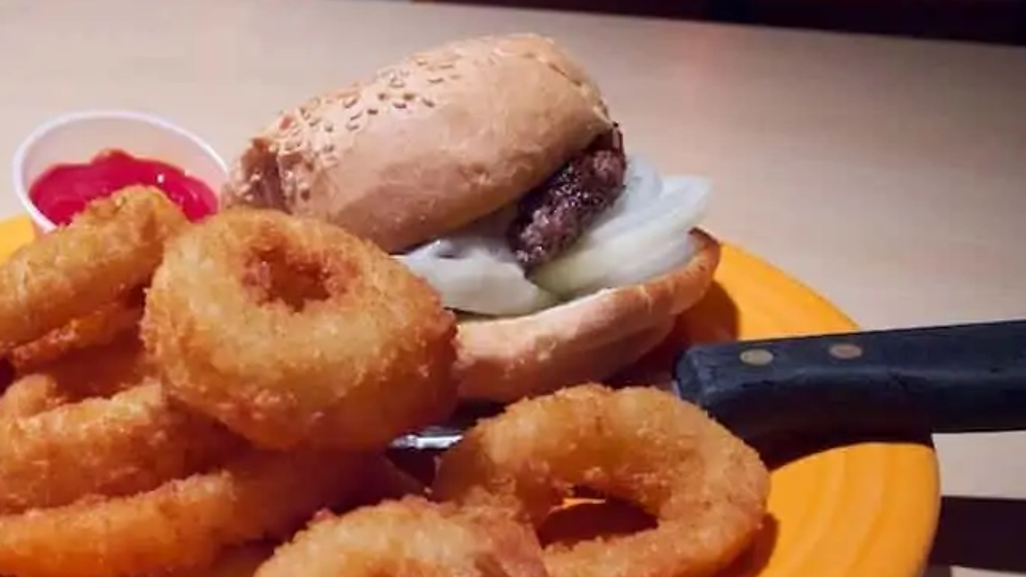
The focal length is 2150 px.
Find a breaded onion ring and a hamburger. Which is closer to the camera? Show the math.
Breaded onion ring: at (160, 522), depth ≈ 44.1 cm
Hamburger: at (499, 206), depth ≈ 54.8 cm
Compare the depths: 44.1 < 54.8
Closer: breaded onion ring
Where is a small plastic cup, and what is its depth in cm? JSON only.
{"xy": [101, 137], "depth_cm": 62.6}
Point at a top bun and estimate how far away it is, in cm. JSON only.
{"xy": [426, 139], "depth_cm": 54.1}
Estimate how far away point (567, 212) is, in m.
0.55
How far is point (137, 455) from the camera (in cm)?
46.0
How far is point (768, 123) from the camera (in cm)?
77.1
